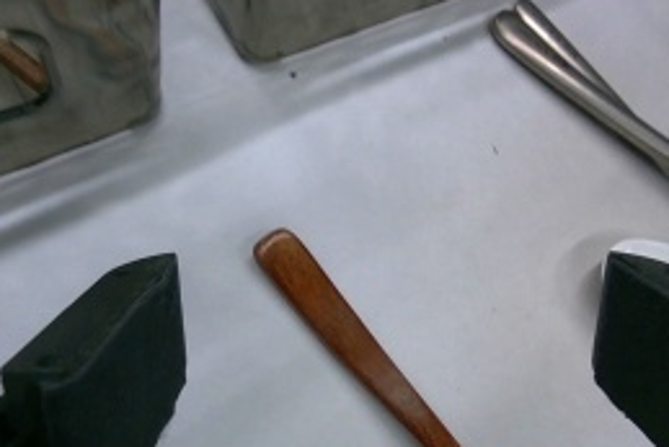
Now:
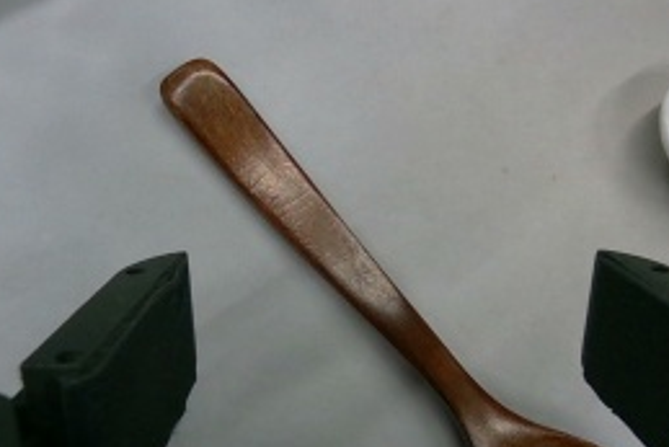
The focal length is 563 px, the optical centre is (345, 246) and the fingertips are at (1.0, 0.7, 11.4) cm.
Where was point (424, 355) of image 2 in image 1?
out of view
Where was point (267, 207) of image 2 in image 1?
[329, 338]
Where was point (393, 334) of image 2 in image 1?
[419, 432]
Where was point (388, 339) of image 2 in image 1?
[413, 435]
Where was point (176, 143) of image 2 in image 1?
[261, 288]
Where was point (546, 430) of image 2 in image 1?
out of view
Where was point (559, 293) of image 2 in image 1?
[536, 402]
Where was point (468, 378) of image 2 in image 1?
out of view
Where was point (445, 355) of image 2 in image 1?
out of view
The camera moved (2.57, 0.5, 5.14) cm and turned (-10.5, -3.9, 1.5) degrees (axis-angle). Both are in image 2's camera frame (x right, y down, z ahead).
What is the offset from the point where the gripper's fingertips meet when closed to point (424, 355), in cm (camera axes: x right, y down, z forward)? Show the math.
In image 1: out of view, so can't triangulate
Depth by eye ≈ 13.1 cm
Right of the camera = (x - centre x) · depth / focal length = (424 - 345) · 13.1 / 563 = 1.8 cm
Down from the camera = (y - centre y) · depth / focal length = (355 - 246) · 13.1 / 563 = 2.5 cm
From the fingertips = (right, down, depth) - fingertips = (1.8, 2.5, 13.1) - (1.0, 0.7, 11.4) = (0.8, 1.8, 1.7) cm
Between the fingers? no
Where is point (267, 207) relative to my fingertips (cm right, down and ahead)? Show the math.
In image 1: (329, 338)
Lens distortion: small
Corrected for the turn = (329, 338) rotated by (10.5, 3.9, -1.5) degrees = (368, 234)
Shift in x = 368 - 267 = 101 px
Pixels from centre = 368 - 345 = 23 px
Depth = (focal length · move right - pixels from centre · move ahead) / shift = (563 · 2.57 - 23 · 5.14) / 101 = (1446.91 - 118.22) / 101 = 1328.69 / 101 = 13.2 cm
Right of the camera = (x - centre x) · depth / focal length = (267 - 345) · 13.2 / 563 = -1.8 cm
Down from the camera = (y - centre y) · depth / focal length = (207 - 246) · 13.2 / 563 = -0.9 cm
From the fingertips = (right, down, depth) - fingertips = (-1.8, -0.9, 13.2) - (1.0, 0.7, 11.4) = (-2.8, -1.6, 1.8) cm
Between the fingers? no
